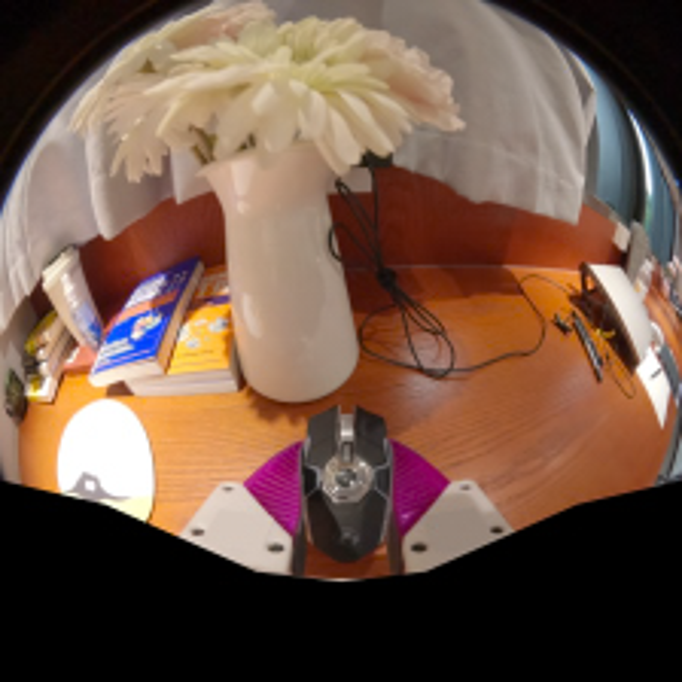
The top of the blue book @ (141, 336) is 63 millimeters above the table.
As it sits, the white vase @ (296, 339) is 213 millimeters tall.
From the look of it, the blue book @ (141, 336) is 245 millimeters from the camera.
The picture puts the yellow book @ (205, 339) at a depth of 267 millimeters.
